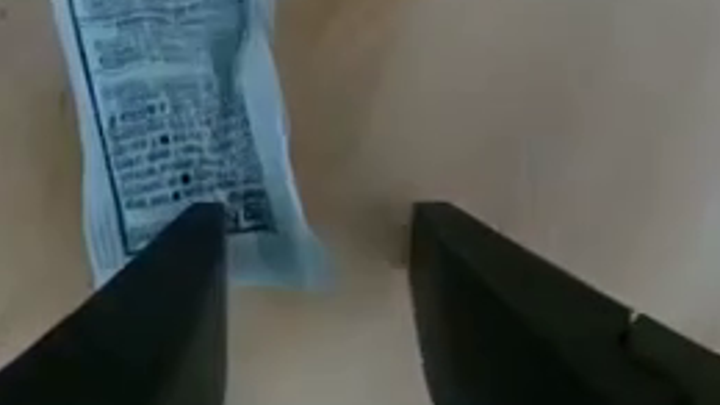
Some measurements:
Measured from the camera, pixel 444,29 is 10.8 cm away.
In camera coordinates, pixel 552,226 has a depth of 11.6 cm.
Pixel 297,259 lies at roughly 11.1 cm from the camera.
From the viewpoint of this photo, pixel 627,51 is 11.1 cm away.
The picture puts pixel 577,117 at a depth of 11.3 cm.
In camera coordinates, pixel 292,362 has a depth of 11.7 cm.
